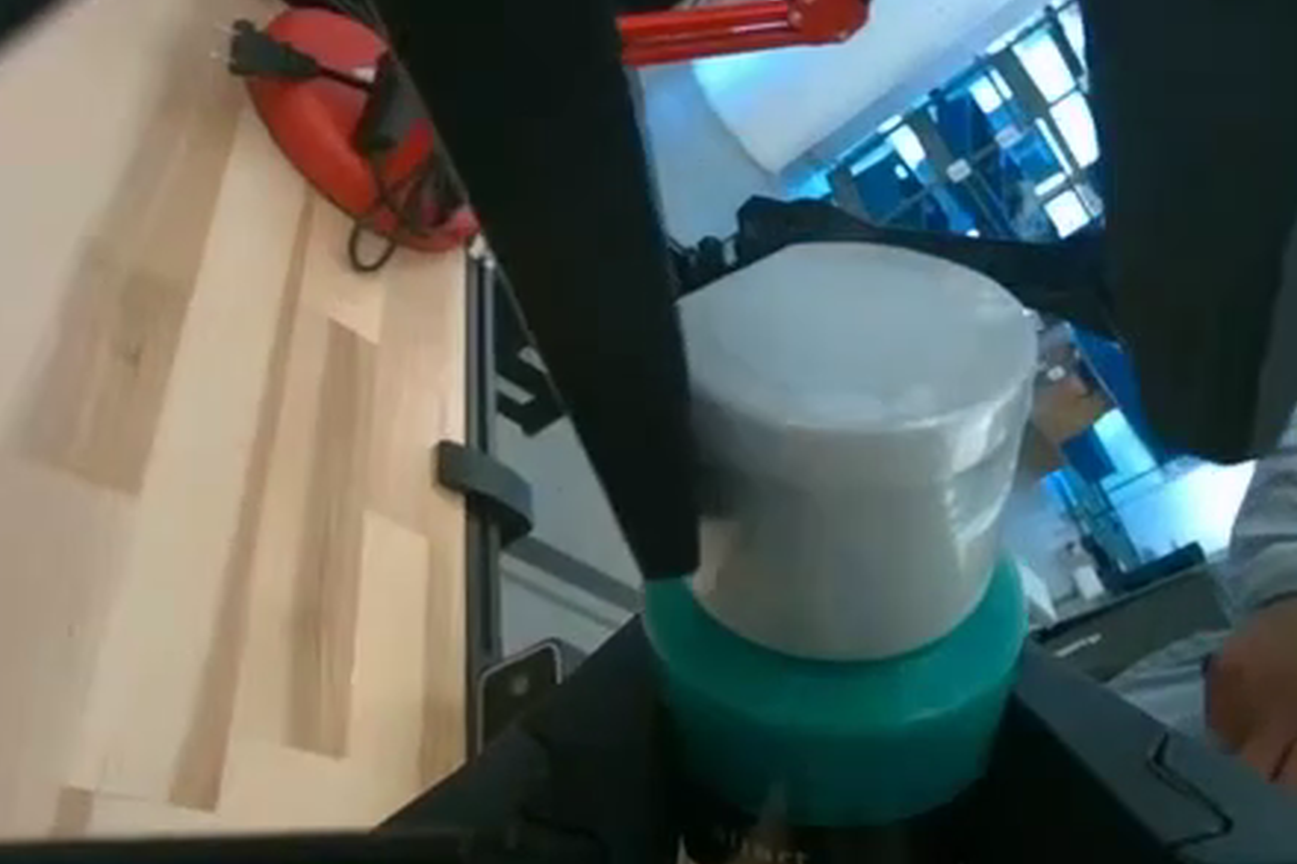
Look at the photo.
Q1. How long is the white cap at <862, 343> from one end to the other? A rough figure will do.
A1. 34 millimetres end to end.

Q2. The white cap at <862, 343>: how wide? A rough figure will do.
A2. My estimate is 23 millimetres.

Q3. Depth estimate for the bottle at <841, 626>, please. A rough figure will do.
A3. The depth is 75 millimetres.

Q4. need distance the white cap at <862, 343> to the bottle at <841, 626>
A rough figure will do.
A4. About 22 millimetres, straight-line.

